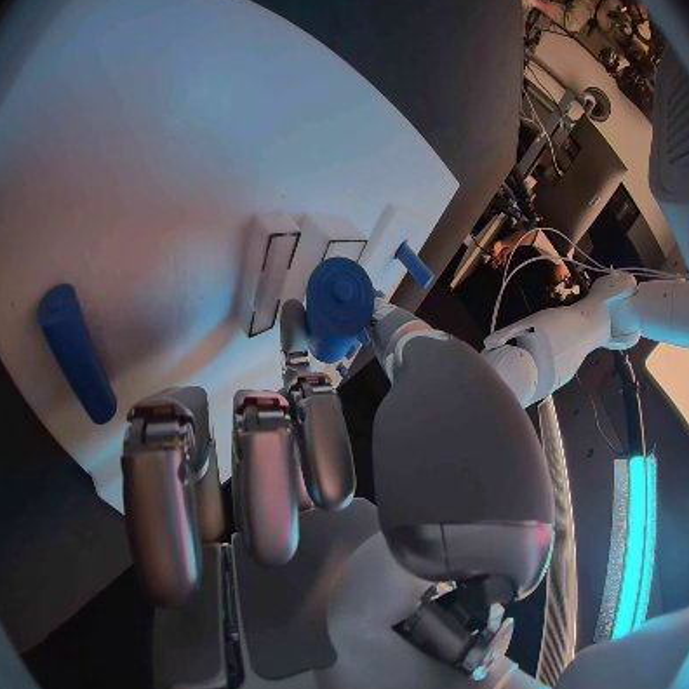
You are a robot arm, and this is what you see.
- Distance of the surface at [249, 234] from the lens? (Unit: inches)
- The camera is 3.8 in from the surface at [249, 234].
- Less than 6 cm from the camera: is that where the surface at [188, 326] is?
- No.
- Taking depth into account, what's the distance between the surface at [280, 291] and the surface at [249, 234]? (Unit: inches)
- Roughly 1.3 in.
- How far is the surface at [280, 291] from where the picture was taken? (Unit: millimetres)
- 123 mm, roughly.
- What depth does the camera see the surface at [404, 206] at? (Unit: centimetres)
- Close to 18.8 cm.
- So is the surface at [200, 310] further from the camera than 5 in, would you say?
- No.
